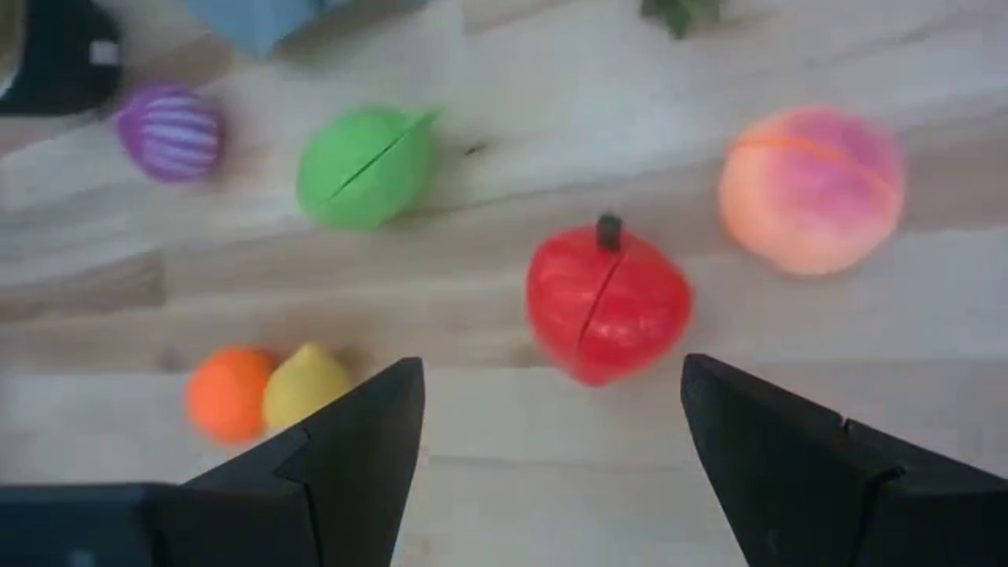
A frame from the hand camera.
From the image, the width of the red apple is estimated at 5.8 cm.
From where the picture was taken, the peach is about 15.1 cm away.
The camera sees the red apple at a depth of 16.9 cm.
